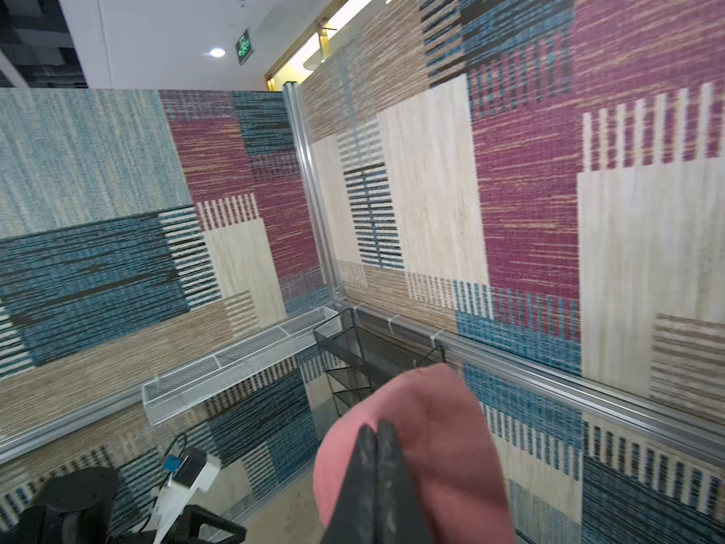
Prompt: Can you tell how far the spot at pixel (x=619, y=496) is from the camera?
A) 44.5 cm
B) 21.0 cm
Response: A

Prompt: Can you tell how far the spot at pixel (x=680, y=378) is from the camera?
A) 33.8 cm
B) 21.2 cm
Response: A

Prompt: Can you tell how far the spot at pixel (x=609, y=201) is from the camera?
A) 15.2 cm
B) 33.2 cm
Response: B

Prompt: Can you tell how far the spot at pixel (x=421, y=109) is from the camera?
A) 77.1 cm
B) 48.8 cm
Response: B

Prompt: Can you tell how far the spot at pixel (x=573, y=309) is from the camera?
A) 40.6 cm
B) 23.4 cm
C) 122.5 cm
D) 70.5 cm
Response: A

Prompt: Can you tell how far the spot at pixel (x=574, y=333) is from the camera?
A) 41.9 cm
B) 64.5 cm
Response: A

